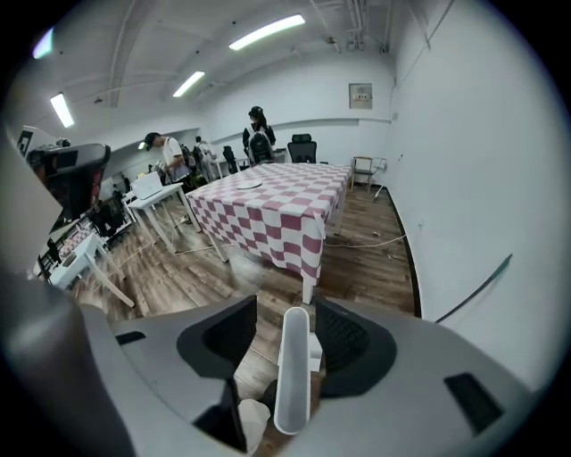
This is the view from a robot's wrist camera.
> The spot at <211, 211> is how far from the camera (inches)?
30.5 in
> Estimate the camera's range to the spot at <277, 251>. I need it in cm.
63.4 cm
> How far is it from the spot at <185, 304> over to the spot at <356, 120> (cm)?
391.2 cm
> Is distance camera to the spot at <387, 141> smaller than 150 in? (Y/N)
Y
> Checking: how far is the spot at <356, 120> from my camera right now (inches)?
82.5 in
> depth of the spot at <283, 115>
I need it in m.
2.632 m
